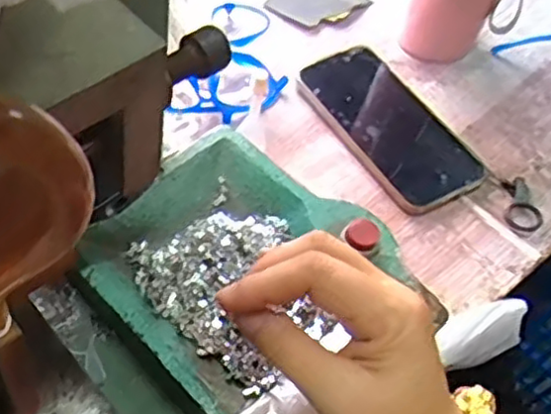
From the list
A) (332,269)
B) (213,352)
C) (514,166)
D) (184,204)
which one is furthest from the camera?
(514,166)

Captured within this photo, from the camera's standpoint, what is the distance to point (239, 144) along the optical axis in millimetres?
460

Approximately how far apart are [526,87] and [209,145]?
0.317 meters

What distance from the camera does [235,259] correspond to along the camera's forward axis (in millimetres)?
415

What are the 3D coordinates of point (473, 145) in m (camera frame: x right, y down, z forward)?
(0.151, -0.048, 0.587)

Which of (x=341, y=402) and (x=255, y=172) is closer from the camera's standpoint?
(x=341, y=402)

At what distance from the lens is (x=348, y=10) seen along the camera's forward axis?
0.659 meters

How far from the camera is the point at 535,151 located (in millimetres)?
593

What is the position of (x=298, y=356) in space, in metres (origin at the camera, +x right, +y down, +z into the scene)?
(0.008, 0.067, 0.305)

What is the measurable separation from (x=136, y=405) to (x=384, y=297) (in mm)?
157

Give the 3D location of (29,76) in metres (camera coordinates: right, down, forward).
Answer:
(-0.049, -0.026, 0.129)

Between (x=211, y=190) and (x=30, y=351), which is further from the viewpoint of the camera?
(x=211, y=190)

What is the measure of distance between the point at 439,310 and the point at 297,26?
0.330 meters

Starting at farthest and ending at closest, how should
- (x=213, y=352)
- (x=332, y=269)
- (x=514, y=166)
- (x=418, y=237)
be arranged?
(x=514, y=166), (x=418, y=237), (x=213, y=352), (x=332, y=269)

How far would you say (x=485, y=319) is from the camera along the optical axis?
48.7 cm

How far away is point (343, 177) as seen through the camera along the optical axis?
54.3 cm

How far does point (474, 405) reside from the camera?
0.338 m

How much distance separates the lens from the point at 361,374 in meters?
0.299

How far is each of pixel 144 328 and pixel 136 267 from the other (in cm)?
4.9

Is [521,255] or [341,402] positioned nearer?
[341,402]

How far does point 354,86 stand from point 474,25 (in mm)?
117

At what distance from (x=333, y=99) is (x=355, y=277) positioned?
0.301 metres

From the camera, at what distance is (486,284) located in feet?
1.670
